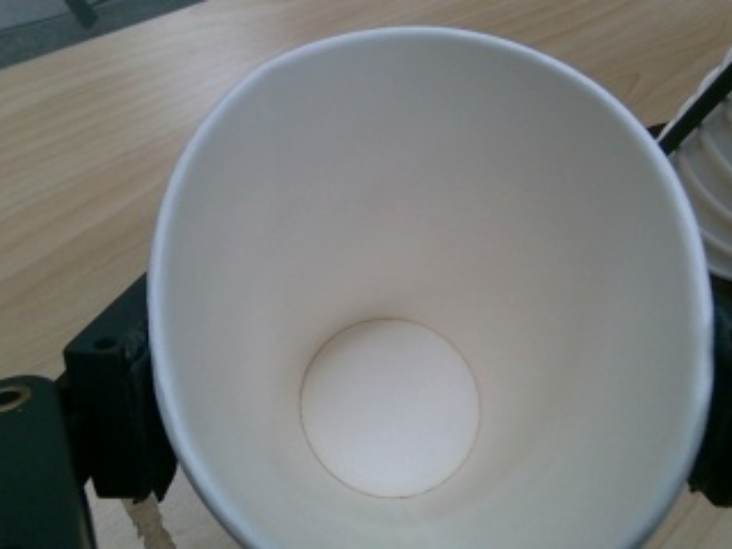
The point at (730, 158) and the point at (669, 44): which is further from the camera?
the point at (669, 44)

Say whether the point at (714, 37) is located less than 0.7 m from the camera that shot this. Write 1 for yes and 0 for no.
1

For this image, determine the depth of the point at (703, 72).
0.301 m, roughly.

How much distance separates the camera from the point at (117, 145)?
I'd estimate 0.233 m.

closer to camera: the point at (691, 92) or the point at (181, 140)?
The point at (181, 140).

